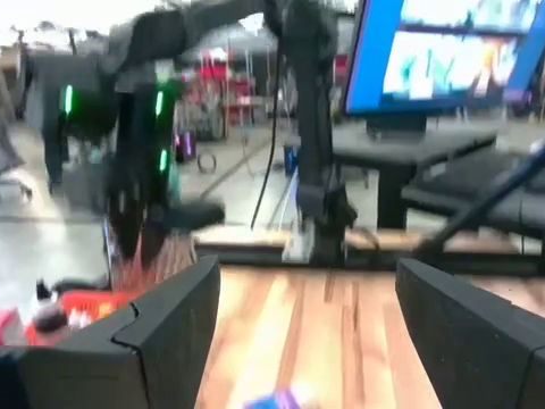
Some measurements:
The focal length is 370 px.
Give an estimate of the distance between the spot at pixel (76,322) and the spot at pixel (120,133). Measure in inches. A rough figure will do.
About 11 in

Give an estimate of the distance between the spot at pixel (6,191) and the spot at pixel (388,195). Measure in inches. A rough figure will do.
About 198 in

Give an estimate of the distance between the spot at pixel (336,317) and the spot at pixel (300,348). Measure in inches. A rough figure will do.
About 3 in

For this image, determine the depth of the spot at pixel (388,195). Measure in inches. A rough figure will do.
About 36 in

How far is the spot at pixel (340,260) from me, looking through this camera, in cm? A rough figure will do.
About 65 cm

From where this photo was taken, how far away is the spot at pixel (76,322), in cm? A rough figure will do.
About 47 cm

